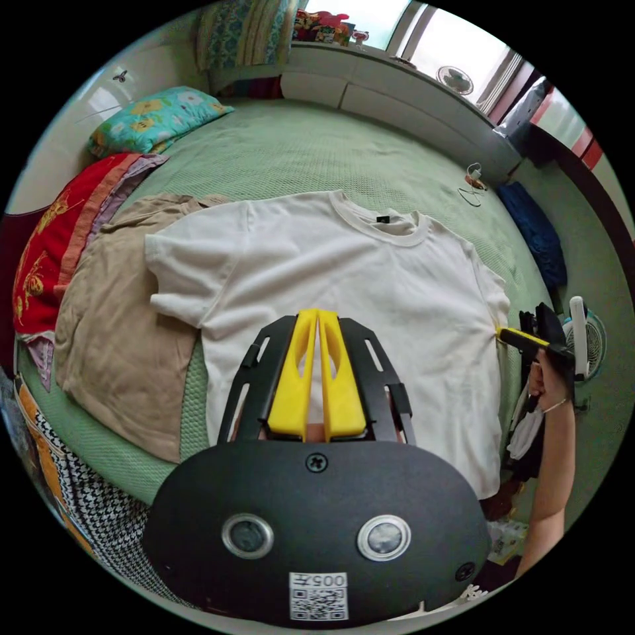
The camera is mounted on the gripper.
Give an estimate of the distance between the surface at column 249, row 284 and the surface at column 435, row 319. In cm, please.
Roughly 29.6cm.
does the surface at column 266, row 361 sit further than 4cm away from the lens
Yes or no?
yes
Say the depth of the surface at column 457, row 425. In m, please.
Its depth is about 0.236m.
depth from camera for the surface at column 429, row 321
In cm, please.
About 27.9cm from the camera.
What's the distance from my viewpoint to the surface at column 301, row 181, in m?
That's 0.323m.
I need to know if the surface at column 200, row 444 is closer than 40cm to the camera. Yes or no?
yes
